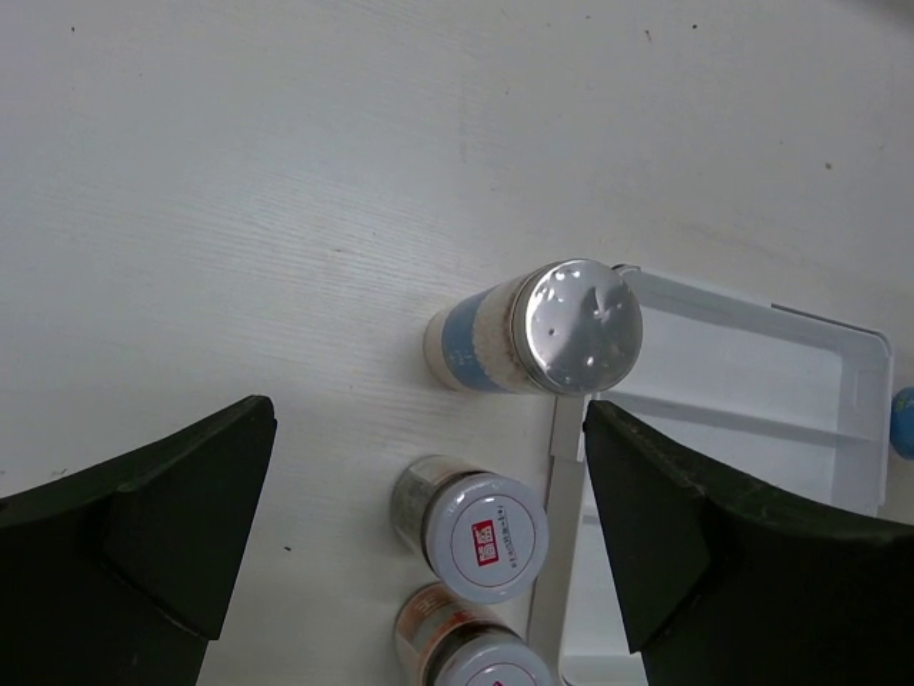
Camera distance of the short silver-lidded jar at (557, 329)? Report lengths in cm. Roughly is fine.
23 centimeters
How far sideways must you move the gripper to be aligned with the short silver-lidded jar at (557, 329)? Report lengths in cm. Roughly is fine.
right 5 centimeters
